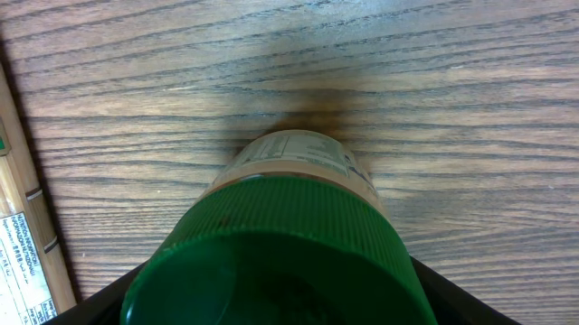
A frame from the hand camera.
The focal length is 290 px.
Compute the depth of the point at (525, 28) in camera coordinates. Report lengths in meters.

0.109 meters

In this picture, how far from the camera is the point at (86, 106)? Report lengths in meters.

0.133 meters

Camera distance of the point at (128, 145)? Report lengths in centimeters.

13.6 centimeters

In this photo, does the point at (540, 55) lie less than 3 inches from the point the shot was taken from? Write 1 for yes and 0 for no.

0

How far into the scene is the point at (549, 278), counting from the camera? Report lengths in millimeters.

138 millimeters

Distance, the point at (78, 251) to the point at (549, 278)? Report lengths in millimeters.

237 millimeters

